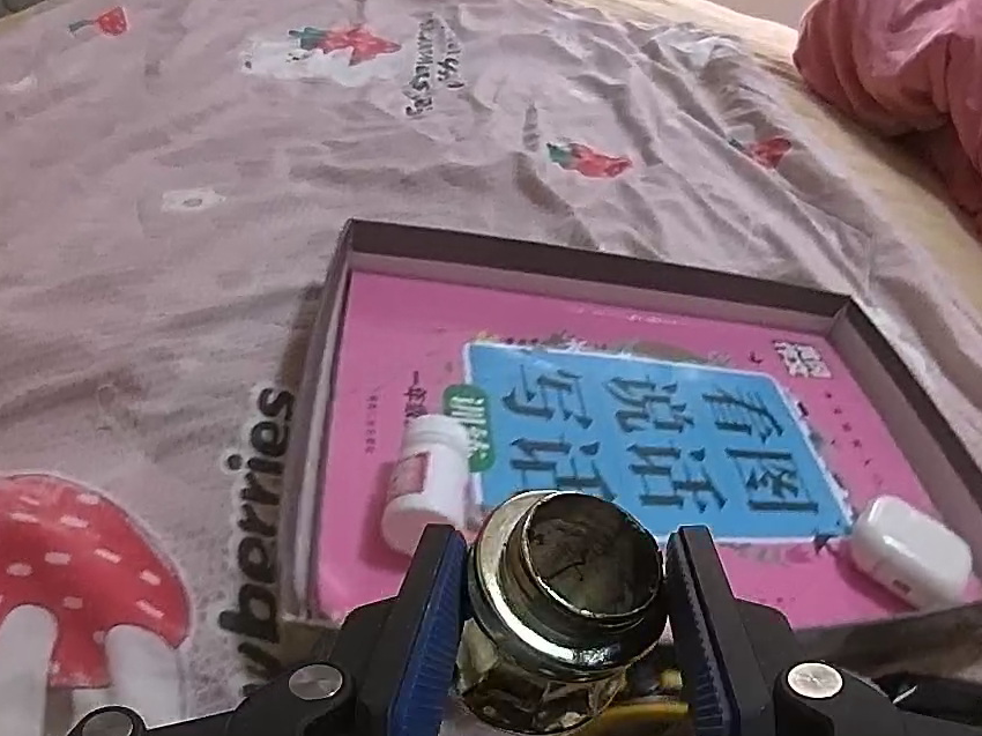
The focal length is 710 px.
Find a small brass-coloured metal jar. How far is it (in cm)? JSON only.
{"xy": [562, 621], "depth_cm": 10.7}
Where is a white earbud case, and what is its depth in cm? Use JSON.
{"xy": [908, 551], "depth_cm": 26.6}
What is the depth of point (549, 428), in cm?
30.3
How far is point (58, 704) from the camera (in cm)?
14.8
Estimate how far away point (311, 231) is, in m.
0.37
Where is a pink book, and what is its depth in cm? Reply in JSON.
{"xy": [619, 401], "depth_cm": 32.9}
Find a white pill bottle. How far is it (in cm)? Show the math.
Pixel: (423, 476)
Opposite edges: (391, 479), (468, 492)
Span in pixels = sqrt((468 - 391)^2 + (492 - 479)^2) = 78 px
Actual span ≈ 2.6 cm
Depth = focal length * actual span / span in pixels = 710 * 2.6 / 78 = 23.7 cm
